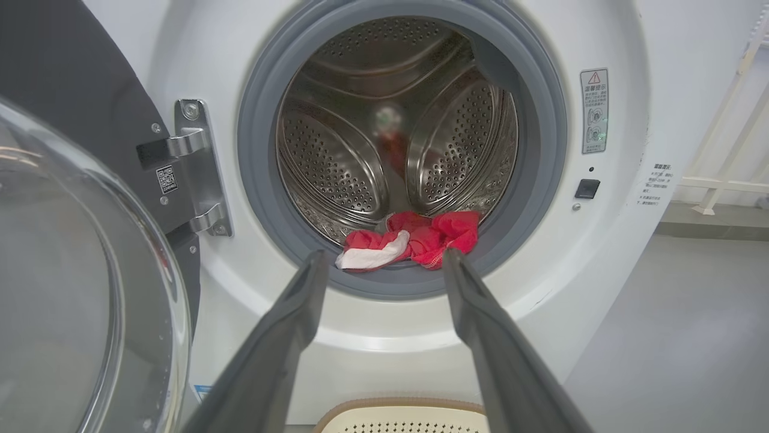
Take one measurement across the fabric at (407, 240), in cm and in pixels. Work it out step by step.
Real size ~ 17.8 cm
Edge pixels: (345, 243), (477, 238)
Apparent size = sqrt((477 - 345)**2 + (243 - 238)**2) = 132 px
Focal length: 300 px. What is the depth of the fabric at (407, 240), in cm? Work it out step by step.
Depth = focal length * real size / apparent size = 300 * 17.8 / 132 = 40.5 cm
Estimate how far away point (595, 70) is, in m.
0.258
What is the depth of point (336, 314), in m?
0.392
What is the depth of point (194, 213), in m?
0.281
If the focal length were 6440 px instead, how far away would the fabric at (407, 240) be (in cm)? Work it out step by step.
Depth = focal length * real size / apparent size = 6440 * 17.8 / 132 = 868.4 cm
